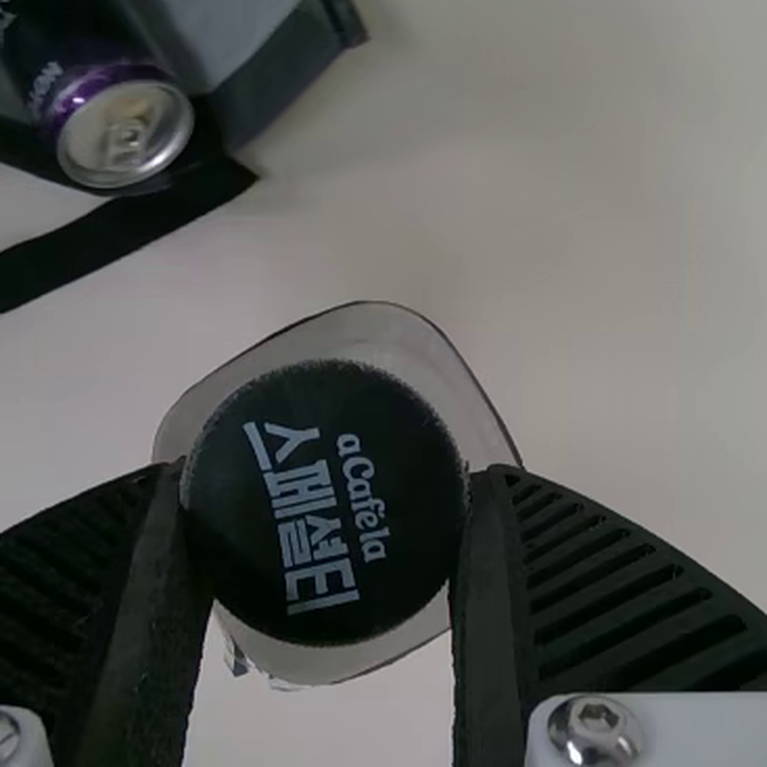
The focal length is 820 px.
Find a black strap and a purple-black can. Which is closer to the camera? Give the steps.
Black strap: at (122, 224), depth ≈ 35.3 cm
Purple-black can: at (111, 113), depth ≈ 30.2 cm
Depths: 30.2 < 35.3
Answer: purple-black can
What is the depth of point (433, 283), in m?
0.366
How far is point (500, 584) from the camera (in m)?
0.091
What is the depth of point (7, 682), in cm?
7.6
